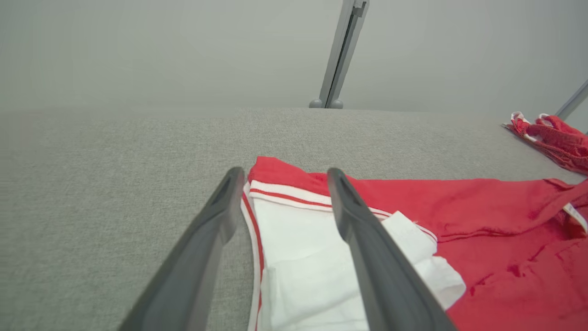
greater camera distance (pixel 434,37, pixel 525,208)	pixel 434,37
greater camera distance (pixel 58,258, pixel 473,188)	pixel 473,188
greater camera distance (pixel 387,55, pixel 105,173)	pixel 387,55
depth of pixel 415,27 (centimeters)	60.4
measured distance pixel 415,27 to pixel 58,258 (centimeters)	80.2
estimated 3D distance, pixel 473,188 to pixel 525,208 (centimeters)	5.8
